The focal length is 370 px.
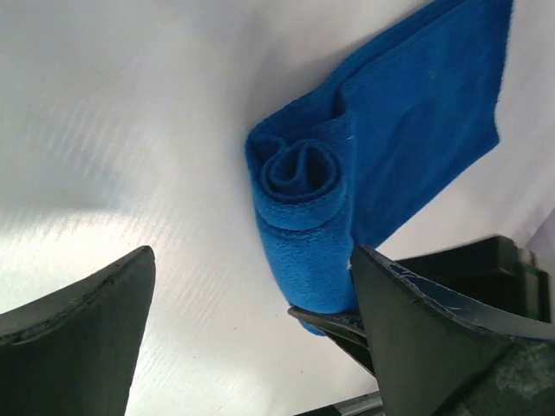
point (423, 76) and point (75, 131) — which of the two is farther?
point (423, 76)

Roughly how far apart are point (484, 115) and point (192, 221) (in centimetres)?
26.0

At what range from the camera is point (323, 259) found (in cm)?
19.2

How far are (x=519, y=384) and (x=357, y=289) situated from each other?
0.086 m

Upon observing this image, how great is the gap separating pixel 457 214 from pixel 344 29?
0.297 m

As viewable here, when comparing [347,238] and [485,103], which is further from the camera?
[485,103]

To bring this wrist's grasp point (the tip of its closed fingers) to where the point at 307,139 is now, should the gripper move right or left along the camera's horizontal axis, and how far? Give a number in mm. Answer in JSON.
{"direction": "right", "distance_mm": 24}

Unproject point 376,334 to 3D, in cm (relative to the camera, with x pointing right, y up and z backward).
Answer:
(3.2, -4.1, -12.2)

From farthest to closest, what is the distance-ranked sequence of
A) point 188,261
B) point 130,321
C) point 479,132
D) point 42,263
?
point 479,132
point 188,261
point 42,263
point 130,321

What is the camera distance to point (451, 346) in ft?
0.250

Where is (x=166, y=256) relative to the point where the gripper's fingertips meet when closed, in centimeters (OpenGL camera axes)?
(-4.5, -0.6, -3.3)

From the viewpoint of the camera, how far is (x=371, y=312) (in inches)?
5.00

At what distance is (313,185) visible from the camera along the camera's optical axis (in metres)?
0.178

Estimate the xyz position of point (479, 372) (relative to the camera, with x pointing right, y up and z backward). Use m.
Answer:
(0.035, -0.029, -0.067)

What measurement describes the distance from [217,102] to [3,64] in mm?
77

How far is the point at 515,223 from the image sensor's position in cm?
60.4

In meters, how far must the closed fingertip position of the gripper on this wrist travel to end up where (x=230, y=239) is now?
0.060

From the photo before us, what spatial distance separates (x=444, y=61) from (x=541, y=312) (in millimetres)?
157

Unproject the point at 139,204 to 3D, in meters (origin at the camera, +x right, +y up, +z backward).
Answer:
(-0.060, 0.001, -0.158)

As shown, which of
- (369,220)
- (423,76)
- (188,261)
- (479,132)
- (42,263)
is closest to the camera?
(42,263)

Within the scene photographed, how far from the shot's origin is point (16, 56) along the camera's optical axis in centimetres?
10.6

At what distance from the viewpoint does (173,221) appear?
0.570 ft

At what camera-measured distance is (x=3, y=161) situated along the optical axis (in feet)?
0.382

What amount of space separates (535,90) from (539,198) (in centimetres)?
31.4

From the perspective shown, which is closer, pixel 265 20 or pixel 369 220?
pixel 265 20

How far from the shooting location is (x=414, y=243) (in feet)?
1.244

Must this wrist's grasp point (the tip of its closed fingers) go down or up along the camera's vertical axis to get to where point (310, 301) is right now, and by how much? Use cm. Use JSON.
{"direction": "down", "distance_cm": 3.5}
